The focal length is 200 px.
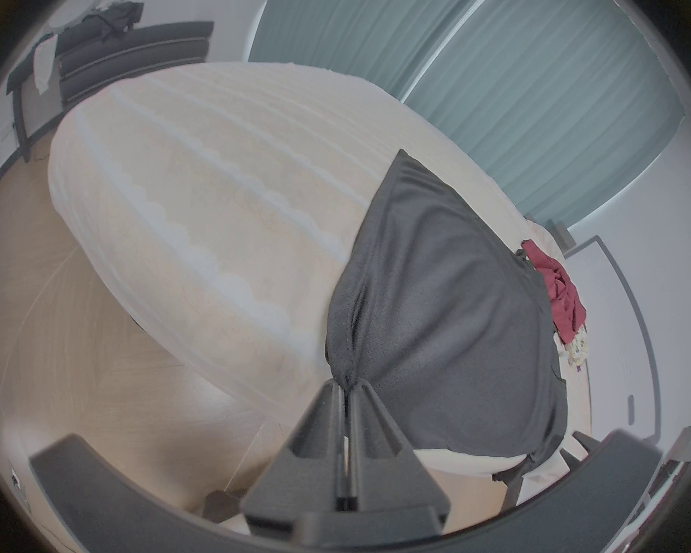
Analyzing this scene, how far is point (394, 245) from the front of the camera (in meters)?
0.169

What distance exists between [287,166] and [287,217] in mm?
73

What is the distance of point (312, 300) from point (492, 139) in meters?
1.812

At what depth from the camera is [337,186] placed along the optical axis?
0.201m

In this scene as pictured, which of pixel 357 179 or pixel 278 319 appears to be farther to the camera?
pixel 357 179

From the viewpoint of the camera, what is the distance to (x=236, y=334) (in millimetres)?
108

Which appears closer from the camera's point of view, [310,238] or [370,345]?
[370,345]

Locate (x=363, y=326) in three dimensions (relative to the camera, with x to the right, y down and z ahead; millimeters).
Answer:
(11, 32, 122)

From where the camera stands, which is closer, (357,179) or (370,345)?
(370,345)

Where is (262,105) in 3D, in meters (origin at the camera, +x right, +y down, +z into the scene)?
(-0.128, -0.264, 0.230)

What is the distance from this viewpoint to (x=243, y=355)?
10.9cm

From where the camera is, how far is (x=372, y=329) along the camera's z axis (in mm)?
126

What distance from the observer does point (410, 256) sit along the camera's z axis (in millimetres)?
173

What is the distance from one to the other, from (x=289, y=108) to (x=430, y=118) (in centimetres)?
151.1

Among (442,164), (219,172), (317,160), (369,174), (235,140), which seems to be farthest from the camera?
(442,164)

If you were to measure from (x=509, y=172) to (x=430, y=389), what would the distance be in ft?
6.154

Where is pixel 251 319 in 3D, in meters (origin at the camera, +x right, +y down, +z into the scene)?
(-0.057, 0.026, 0.111)

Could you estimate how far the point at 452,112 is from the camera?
1.085m

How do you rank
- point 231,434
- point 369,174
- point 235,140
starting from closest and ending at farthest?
point 235,140 < point 369,174 < point 231,434

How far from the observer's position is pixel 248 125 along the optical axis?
191 millimetres

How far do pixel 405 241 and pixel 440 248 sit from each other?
51mm

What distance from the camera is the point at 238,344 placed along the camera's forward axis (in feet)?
0.355

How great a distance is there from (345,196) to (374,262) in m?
0.091
